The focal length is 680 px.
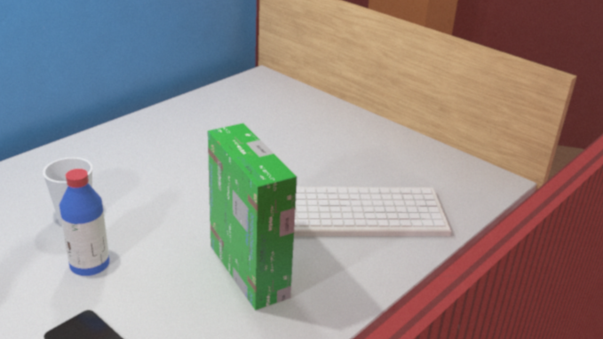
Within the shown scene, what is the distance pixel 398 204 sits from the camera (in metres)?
1.176

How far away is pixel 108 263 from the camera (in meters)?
1.029

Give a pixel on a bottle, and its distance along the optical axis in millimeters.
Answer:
[83,225], 959 millimeters

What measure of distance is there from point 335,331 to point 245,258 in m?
0.160

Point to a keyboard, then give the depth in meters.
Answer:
(368, 212), 1.154 meters

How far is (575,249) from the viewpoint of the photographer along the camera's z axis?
22.76 inches

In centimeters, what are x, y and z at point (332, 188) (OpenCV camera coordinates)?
(5.5, 3.4, 120.8)

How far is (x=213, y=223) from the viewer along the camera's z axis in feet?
3.407

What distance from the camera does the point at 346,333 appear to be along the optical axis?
3.066 feet

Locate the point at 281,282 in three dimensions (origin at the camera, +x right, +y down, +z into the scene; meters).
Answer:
(-0.028, 0.160, 0.961)

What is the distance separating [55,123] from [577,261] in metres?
1.082

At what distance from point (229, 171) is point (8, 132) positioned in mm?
600

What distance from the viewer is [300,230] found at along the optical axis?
1106 millimetres

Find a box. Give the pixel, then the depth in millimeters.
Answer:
[251,214], 889 millimeters

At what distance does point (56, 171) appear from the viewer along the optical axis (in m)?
1.096

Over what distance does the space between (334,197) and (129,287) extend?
386mm

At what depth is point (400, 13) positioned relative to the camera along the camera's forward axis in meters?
2.550
